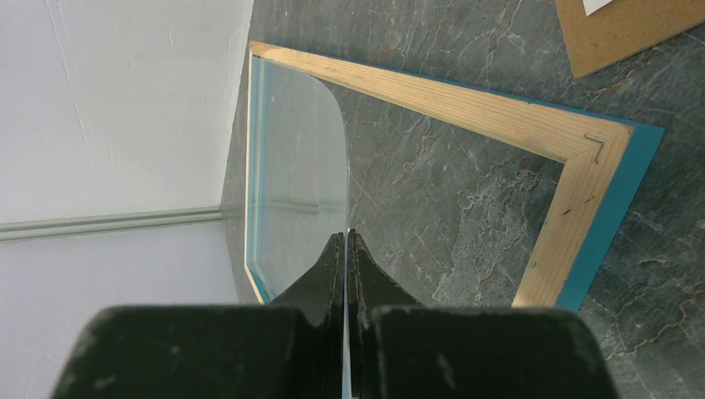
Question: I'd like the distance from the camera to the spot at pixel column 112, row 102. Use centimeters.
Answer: 57.4 centimeters.

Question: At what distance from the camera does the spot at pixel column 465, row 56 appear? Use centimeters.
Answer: 17.6 centimeters.

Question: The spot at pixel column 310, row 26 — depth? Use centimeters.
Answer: 33.0 centimeters.

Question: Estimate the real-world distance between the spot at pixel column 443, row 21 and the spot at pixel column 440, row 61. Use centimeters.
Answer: 2.0 centimeters.

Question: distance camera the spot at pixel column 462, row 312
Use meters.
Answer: 0.034 meters.

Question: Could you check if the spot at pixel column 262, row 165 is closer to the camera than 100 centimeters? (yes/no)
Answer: Yes.

